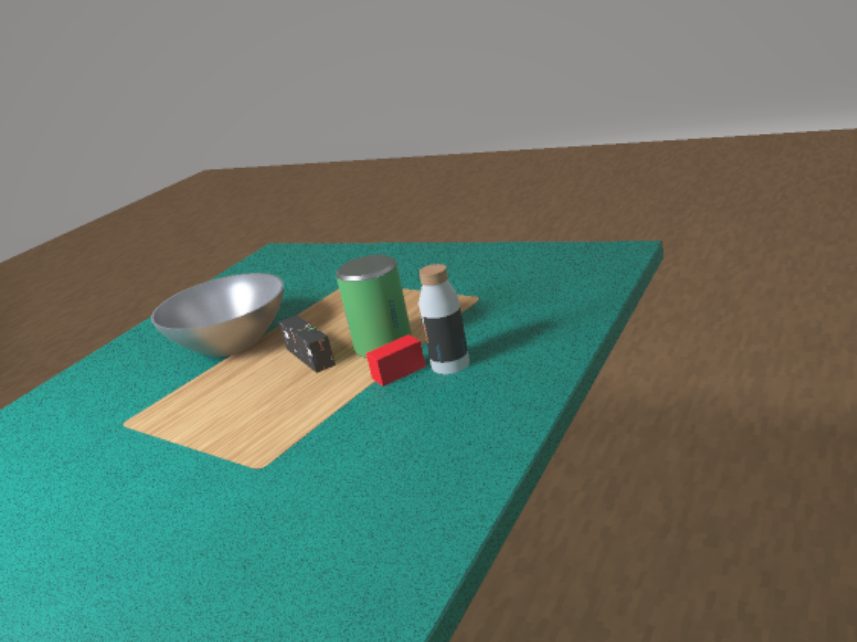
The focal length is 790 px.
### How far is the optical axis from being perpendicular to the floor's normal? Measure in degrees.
24

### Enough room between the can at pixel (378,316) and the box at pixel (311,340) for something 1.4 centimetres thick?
Yes

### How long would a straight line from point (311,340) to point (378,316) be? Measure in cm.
8.7

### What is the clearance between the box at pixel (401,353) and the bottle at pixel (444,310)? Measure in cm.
0.7

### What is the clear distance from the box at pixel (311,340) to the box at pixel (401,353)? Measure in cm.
7.1

